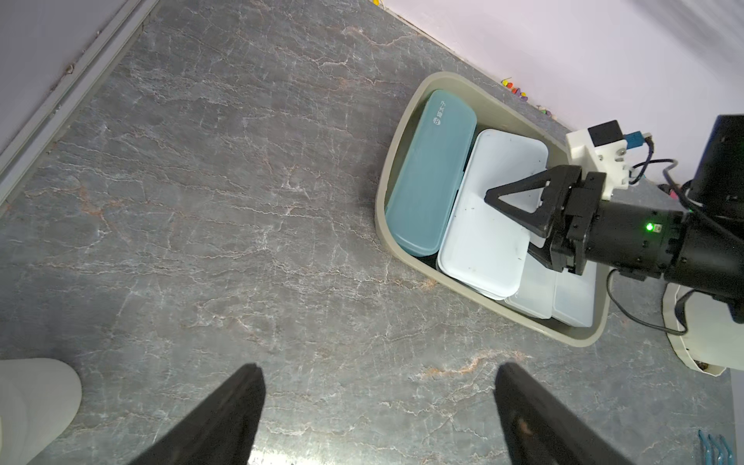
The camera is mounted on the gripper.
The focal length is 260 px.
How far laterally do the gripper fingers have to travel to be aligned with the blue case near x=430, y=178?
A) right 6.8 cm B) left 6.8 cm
A
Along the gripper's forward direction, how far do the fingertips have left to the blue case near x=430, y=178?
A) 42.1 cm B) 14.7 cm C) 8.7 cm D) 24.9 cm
D
